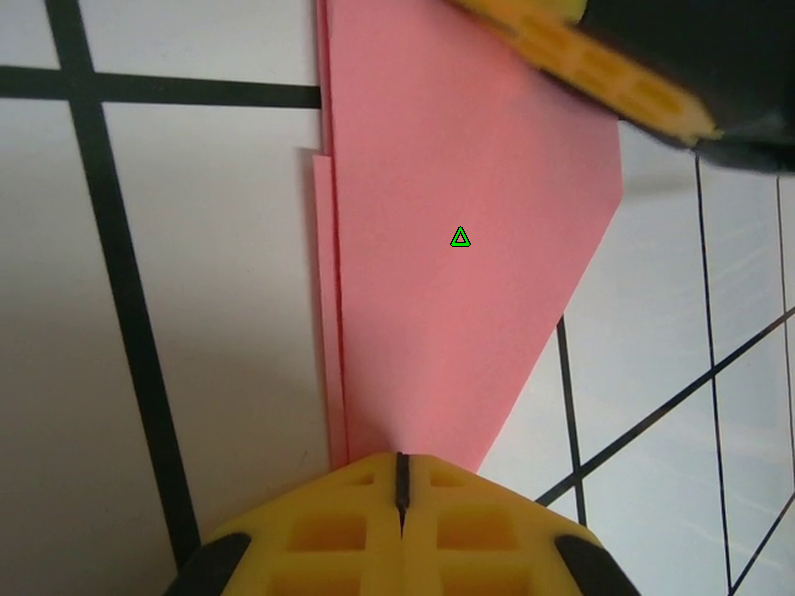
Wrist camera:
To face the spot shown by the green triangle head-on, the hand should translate 1cm right and 4cm up.
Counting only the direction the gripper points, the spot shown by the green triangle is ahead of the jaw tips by 3cm.
